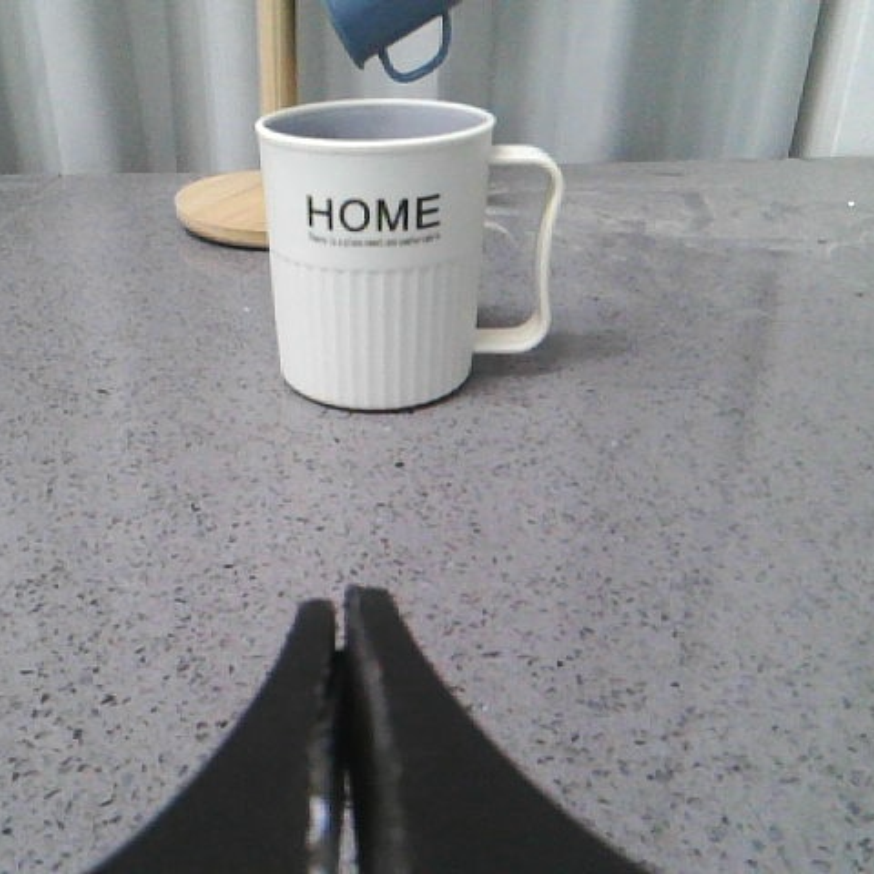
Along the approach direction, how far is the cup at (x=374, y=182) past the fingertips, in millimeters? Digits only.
199
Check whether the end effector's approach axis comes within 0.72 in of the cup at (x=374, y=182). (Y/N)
N
